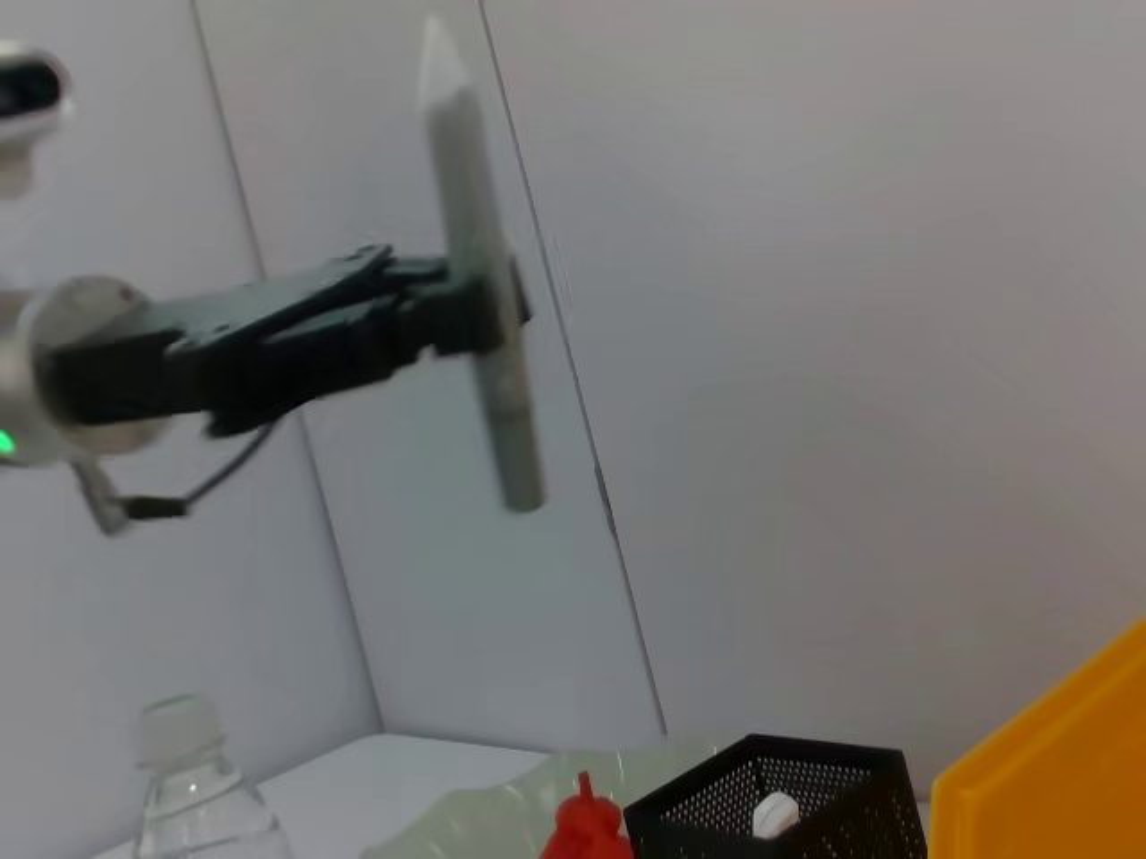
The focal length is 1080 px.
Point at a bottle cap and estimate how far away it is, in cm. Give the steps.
Pixel: (176, 729)
Opposite edges: (165, 700), (184, 757)
Apparent span = sqrt((184 - 165)^2 + (757 - 700)^2) = 60 px
Physical span: about 2.3 cm
Distance from the camera = focal length * physical span / apparent span = 1080 * 2.3 / 60 = 41.4 cm
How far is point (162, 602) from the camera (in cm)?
91.2
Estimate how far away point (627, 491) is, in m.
0.705
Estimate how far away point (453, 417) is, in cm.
82.8
